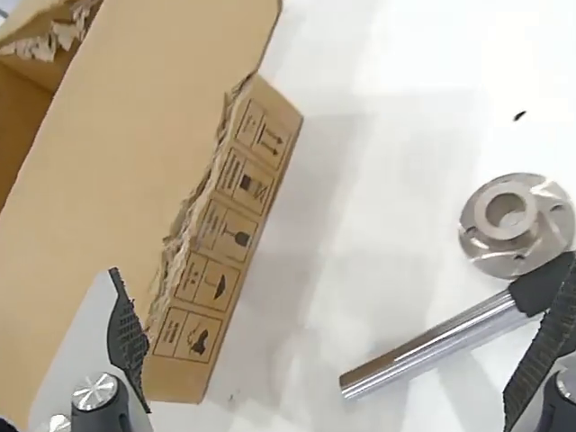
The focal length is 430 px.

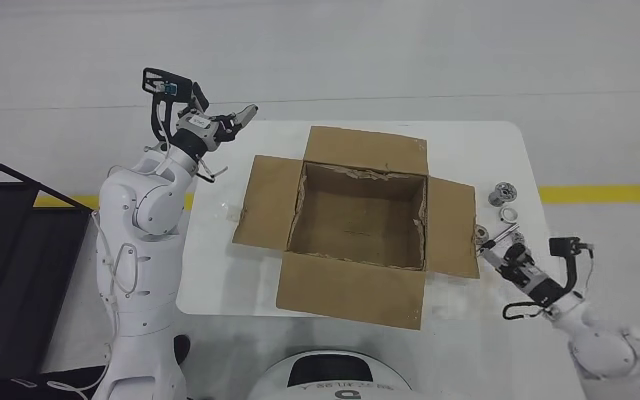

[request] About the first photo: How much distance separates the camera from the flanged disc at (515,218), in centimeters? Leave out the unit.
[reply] 21.3
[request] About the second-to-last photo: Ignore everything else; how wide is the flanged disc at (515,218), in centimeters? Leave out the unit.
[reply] 5.8
